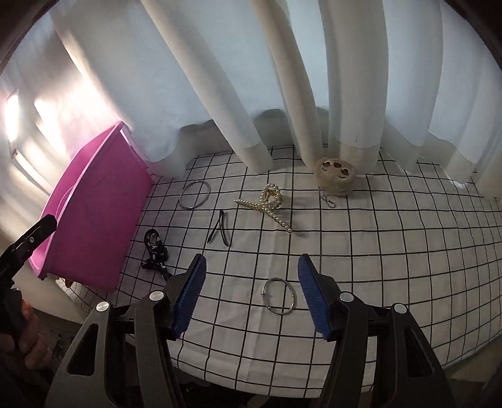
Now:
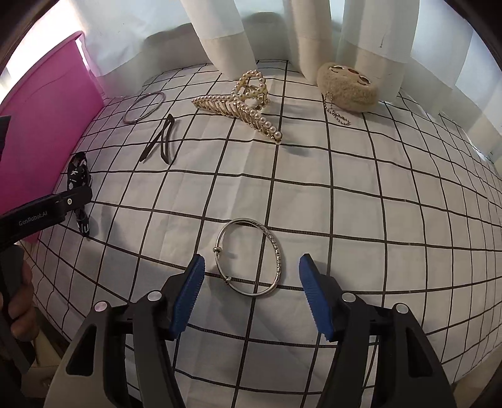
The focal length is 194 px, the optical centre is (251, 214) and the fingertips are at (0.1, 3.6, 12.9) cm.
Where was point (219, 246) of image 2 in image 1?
[263, 292]
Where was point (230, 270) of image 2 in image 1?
[270, 303]
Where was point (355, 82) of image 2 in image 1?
[337, 178]
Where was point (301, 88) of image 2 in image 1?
[304, 179]
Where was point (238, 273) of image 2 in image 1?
[274, 304]
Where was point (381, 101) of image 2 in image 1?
[363, 174]
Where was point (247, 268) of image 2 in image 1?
[278, 302]
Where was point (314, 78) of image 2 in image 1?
[312, 169]
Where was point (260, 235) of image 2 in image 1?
[283, 285]
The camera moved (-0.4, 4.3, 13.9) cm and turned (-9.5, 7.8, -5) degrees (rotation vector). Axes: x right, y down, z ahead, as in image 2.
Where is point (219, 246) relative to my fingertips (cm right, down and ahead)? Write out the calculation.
Match in image 1: (263, 292)
Lens distortion: too large to triangulate
Depth ≈ 13.1 cm
Right of the camera = (x − centre x) × depth / focal length = (219 − 251) × 13.1 / 194 = -2.2 cm
Down from the camera = (y − centre y) × depth / focal length = (246 − 214) × 13.1 / 194 = 2.2 cm
From the fingertips = (right, down, depth) − fingertips = (-2.2, 2.2, 13.1) − (0.1, 3.6, 12.9) = (-2.3, -1.4, 0.2) cm
Between the fingers? maybe
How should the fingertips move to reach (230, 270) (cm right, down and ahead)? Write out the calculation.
Match in image 1: (270, 303)
Lens distortion: small
Corrected for the turn = (270, 303) rotated by (9.5, -7.8, 5) degrees = (237, 267)
Parallax in x = 237 − 230 = 7 px, too small to triangulate
Depth ≈ 12.7 cm
Right of the camera = (x − centre x) × depth / focal length = (230 − 251) × 12.7 / 194 = -1.4 cm
Down from the camera = (y − centre y) × depth / focal length = (270 − 214) × 12.7 / 194 = 3.7 cm
From the fingertips = (right, down, depth) − fingertips = (-1.4, 3.7, 12.7) − (0.1, 3.6, 12.9) = (-1.5, 0.1, -0.2) cm
Between the fingers? yes
